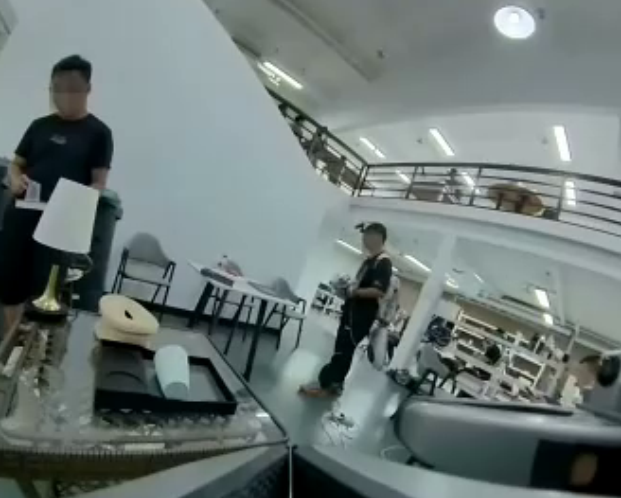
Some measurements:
Of the pair the cup at pixel <169, 372> and the spot at <381, 398>, the one farther out is the spot at <381, 398>.
Of the pair the spot at <254, 262> and the spot at <197, 394>, the one farther out is the spot at <254, 262>.
Of the pair the spot at <506, 250> and the spot at <52, 190>, the one farther out is the spot at <506, 250>.
Of the pair the spot at <279, 161> and the spot at <279, 391>, the one farther out is the spot at <279, 161>.
The vector from the spot at <254, 262> to the cup at pixel <169, 372> has a length of 297 centimeters.
